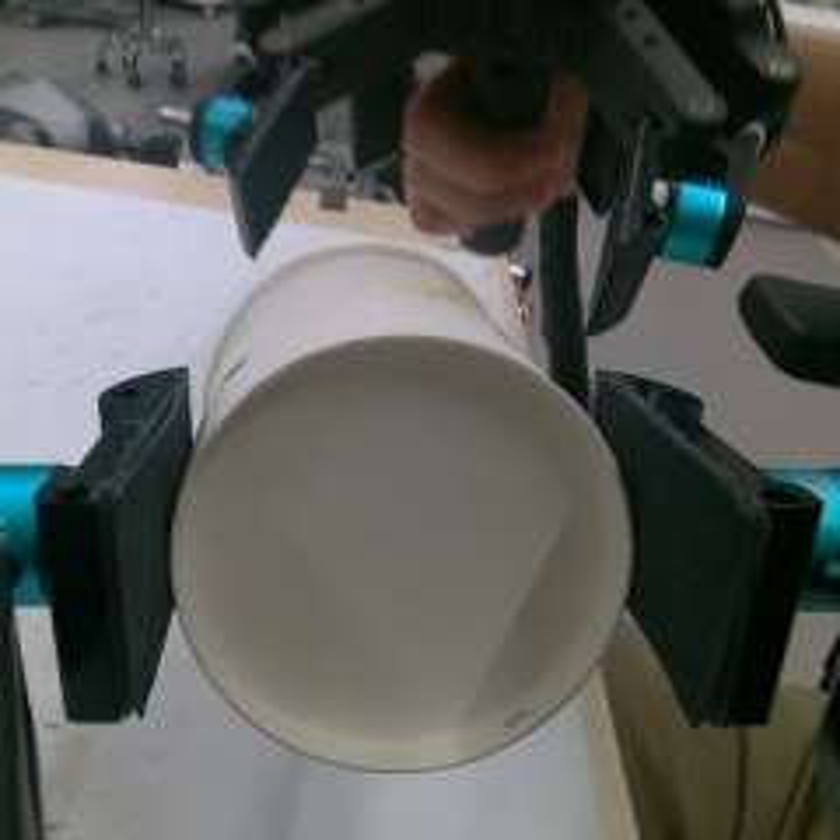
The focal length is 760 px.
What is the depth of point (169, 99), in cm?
286.4
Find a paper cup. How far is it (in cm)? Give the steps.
Pixel: (400, 530)
Opposite edges: (210, 680), (542, 375)
Size in the image = √((542 − 210)² + (680 − 375)²) = 451 px
Physical size ≈ 5.1 cm
Distance = focal length × physical size / size in the image = 760 × 5.1 / 451 = 8.6 cm
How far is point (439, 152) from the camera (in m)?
0.219
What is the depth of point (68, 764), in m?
0.198
